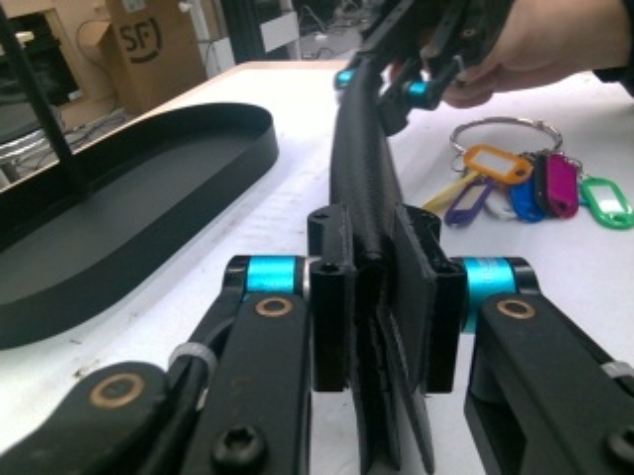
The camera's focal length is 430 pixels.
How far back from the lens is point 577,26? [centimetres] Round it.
Approximately 28 centimetres
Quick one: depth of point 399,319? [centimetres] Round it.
Approximately 10 centimetres
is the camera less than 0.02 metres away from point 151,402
No
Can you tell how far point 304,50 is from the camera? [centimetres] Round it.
Approximately 314 centimetres
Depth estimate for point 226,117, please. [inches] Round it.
Approximately 17 inches
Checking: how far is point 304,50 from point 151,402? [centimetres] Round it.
Approximately 338 centimetres
